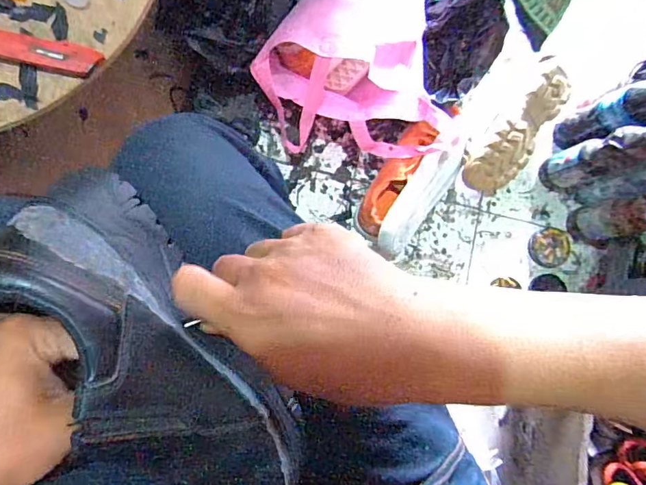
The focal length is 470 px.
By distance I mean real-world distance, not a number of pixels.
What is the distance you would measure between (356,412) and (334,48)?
0.550 metres

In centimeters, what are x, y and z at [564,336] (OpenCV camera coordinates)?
(28.7, 11.4, 60.5)

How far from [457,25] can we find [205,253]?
0.725m

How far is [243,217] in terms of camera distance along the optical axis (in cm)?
31.2

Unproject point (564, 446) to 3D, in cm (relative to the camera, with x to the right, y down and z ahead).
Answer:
(32.5, 28.0, 68.5)

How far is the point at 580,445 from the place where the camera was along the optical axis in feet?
2.214

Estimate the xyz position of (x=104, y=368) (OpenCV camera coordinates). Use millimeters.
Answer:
(-119, 68, 239)

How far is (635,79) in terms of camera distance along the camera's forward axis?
0.857m

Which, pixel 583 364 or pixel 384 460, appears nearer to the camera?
pixel 384 460

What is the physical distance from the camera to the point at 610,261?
3.024 feet

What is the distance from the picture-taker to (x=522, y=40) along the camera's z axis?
950mm

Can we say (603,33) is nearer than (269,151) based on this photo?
No

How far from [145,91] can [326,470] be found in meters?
0.690

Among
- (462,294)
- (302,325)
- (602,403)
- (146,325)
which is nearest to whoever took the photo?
(302,325)

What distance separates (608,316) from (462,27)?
540 millimetres

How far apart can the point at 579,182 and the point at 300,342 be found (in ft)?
2.777

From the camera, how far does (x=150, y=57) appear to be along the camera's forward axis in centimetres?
76.4

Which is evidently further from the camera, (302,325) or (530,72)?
(530,72)

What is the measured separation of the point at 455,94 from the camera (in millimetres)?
808

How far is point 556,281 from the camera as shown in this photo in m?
0.974

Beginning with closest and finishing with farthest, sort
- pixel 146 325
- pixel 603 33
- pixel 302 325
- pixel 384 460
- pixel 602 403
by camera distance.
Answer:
pixel 302 325 < pixel 146 325 < pixel 384 460 < pixel 602 403 < pixel 603 33

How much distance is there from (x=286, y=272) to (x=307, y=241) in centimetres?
2.3

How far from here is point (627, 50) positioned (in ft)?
3.429
